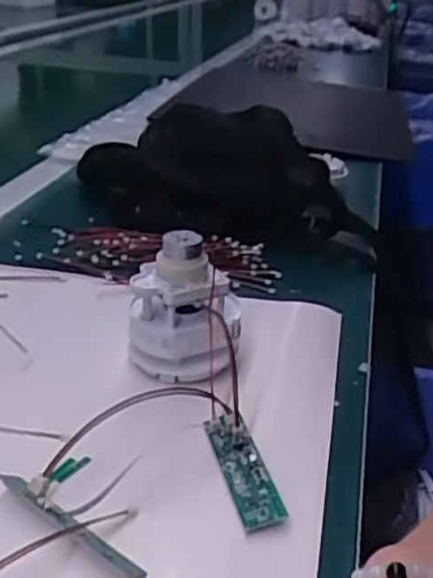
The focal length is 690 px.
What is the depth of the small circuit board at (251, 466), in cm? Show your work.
Opposite edges: (223, 414), (269, 528)
Actual size ~ 6.3 cm
Size in the image = sqrt((269 - 223)**2 + (528 - 414)**2) = 123 px
Depth = focal length * actual size / size in the image = 690 * 6.3 / 123 = 35.3 cm
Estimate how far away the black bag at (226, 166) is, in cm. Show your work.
Opposite edges: (77, 175), (341, 196)
Actual size ~ 25.9 cm
Size in the image = sqrt((341 - 77)**2 + (196 - 175)**2) = 265 px
Depth = focal length * actual size / size in the image = 690 * 25.9 / 265 = 67.4 cm
